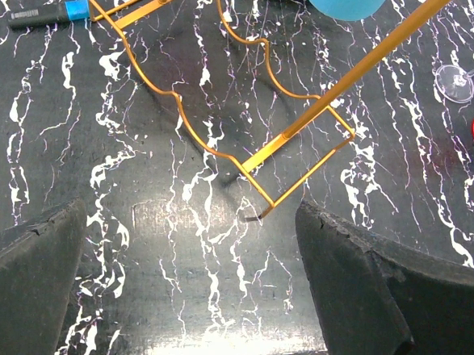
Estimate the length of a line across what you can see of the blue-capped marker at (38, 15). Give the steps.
Actual size ≈ 10.0 cm
Opposite edges: (8, 20), (88, 8)
Size in the image = sqrt((88 - 8)^2 + (20 - 8)^2) = 81 px
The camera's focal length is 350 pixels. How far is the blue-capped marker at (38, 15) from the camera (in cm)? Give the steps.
Distance = focal length * actual size / size in the image = 350 * 10.0 / 81 = 43.2 cm
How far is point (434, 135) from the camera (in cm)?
51.3
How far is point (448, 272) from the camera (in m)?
0.072
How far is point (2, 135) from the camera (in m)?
0.401
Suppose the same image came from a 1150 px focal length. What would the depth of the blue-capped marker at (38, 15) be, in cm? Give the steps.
Distance = focal length * actual size / size in the image = 1150 * 10.0 / 81 = 142.0 cm
